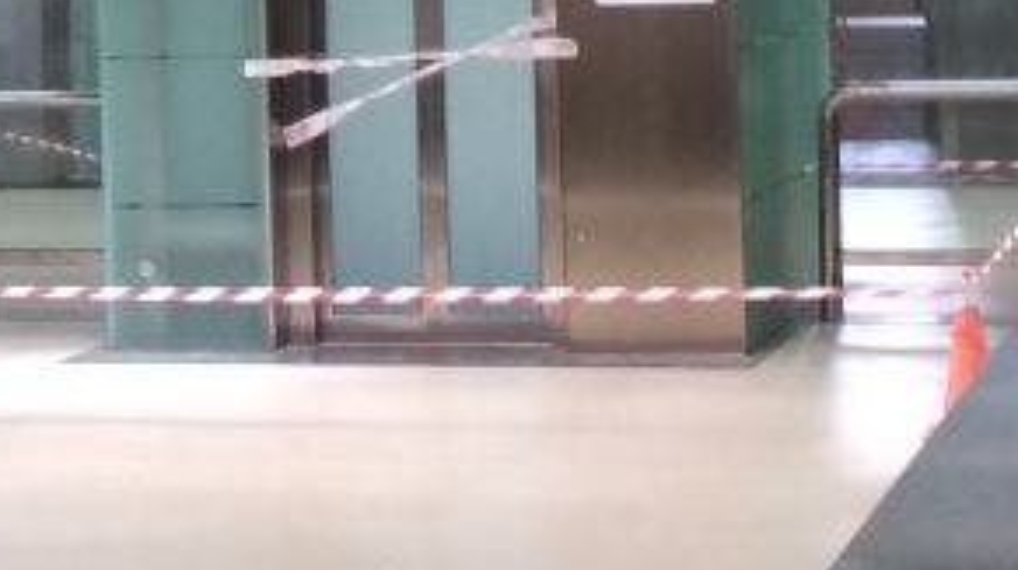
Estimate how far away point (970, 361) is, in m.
9.590
